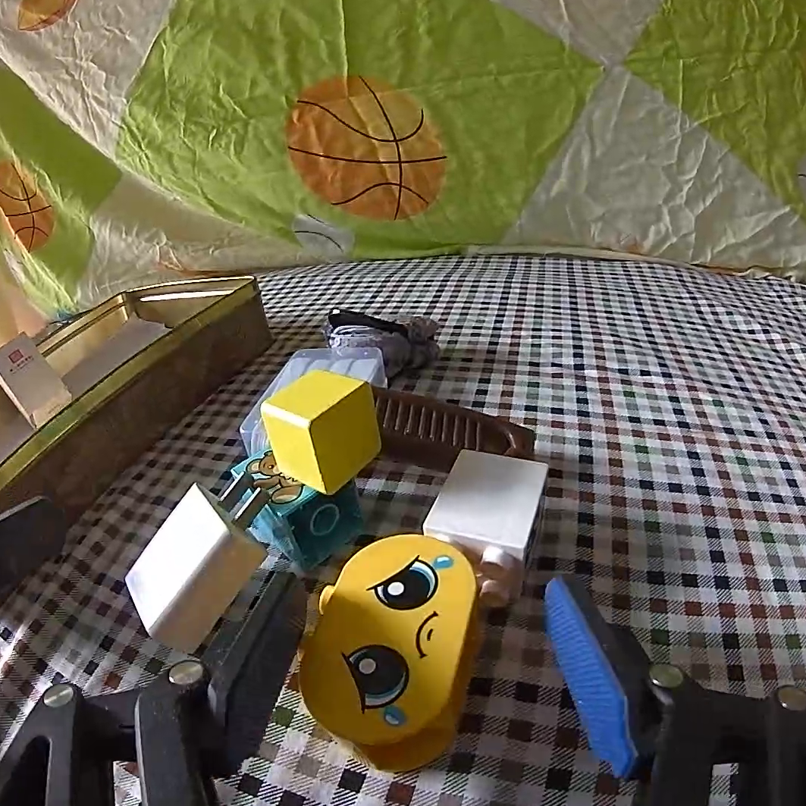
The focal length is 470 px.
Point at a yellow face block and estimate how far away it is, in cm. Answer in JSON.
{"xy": [323, 428], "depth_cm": 13.7}
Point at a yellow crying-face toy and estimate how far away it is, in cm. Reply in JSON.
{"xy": [390, 651], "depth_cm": 10.5}
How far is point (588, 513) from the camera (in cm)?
17.4
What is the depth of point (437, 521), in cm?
13.8
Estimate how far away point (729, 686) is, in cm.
10.9
